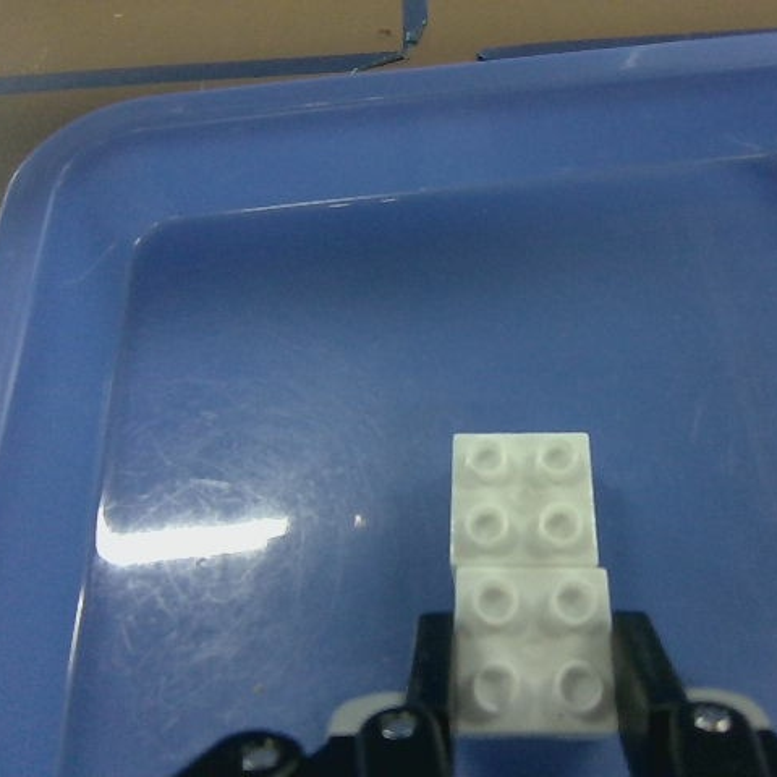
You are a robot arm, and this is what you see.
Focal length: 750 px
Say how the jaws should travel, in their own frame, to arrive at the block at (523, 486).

0.1 cm left, 3.4 cm up, 1.5 cm forward

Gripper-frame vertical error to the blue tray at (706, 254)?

9.0 cm up

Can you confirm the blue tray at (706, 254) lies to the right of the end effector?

yes

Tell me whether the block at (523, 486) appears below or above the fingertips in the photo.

above

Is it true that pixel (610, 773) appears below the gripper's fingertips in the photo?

yes

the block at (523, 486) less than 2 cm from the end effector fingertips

no

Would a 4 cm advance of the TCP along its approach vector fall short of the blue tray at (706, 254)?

yes

